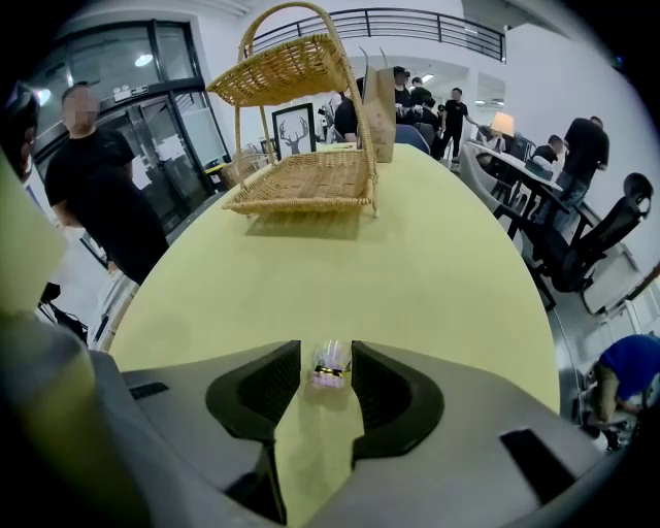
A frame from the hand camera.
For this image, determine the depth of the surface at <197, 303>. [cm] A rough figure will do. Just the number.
17
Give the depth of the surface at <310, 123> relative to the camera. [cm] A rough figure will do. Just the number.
40
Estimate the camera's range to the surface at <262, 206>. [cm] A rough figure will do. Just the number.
19
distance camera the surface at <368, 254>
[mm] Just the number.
181
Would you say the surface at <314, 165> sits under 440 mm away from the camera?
yes
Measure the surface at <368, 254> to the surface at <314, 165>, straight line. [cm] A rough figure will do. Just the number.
29
